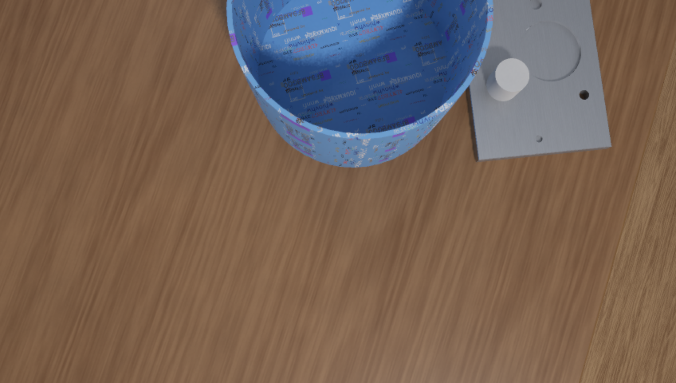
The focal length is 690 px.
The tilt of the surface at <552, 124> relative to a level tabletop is 0°.
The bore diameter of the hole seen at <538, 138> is 0.2 in.
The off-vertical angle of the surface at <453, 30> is 1°.
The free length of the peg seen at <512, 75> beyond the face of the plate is 1.2 in.
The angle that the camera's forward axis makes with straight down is 6°.
